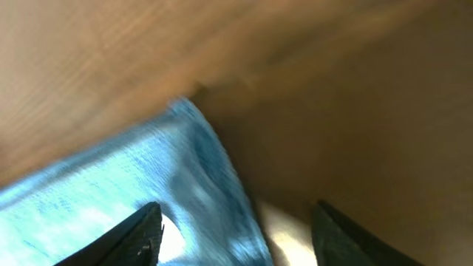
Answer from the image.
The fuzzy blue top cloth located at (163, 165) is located 57 mm from the end effector's fingertips.
